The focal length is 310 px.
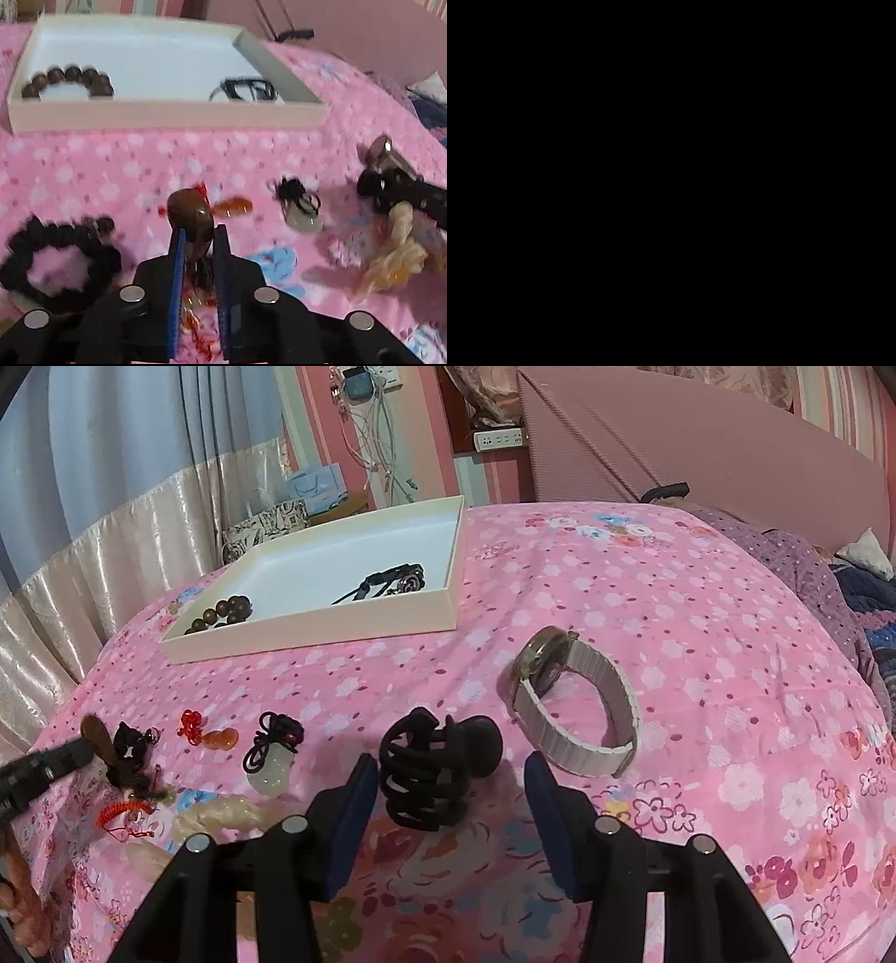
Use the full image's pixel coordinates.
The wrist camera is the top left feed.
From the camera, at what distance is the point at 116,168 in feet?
0.741

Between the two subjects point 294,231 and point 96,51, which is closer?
point 294,231

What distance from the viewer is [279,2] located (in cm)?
101.4

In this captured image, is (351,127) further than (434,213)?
Yes

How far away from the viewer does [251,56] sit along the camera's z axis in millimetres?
452

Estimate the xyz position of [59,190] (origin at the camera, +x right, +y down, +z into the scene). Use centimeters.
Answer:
(-11.4, 0.7, 19.5)

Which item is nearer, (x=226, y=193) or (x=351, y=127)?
(x=226, y=193)

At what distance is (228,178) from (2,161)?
18.3cm

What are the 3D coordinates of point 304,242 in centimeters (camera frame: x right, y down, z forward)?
(6.1, 4.6, 22.5)

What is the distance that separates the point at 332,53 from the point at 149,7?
81.3 cm

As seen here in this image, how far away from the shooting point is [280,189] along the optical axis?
0.838ft

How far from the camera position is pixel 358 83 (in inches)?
21.19

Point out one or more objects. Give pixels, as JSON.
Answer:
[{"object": "brown pendant", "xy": [191, 216]}]

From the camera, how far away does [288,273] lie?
199 millimetres

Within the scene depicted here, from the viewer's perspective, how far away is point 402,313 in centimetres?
19.4

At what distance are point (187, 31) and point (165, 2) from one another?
717mm

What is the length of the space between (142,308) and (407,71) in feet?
6.453

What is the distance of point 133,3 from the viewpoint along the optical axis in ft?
3.118
